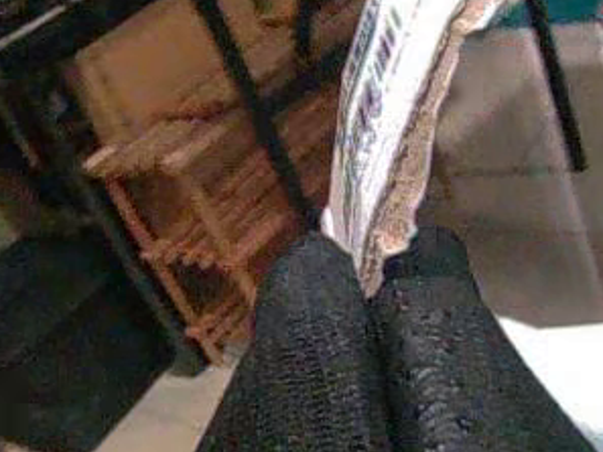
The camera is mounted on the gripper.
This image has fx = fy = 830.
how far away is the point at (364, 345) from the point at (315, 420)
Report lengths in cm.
about 0.9 centimeters

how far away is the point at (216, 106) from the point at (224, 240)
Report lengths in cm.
about 21.6 centimeters

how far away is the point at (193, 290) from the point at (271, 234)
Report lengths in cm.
about 23.4 centimeters

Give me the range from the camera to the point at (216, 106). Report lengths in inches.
about 48.7 inches

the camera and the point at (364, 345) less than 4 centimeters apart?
no

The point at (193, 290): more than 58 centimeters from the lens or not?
yes

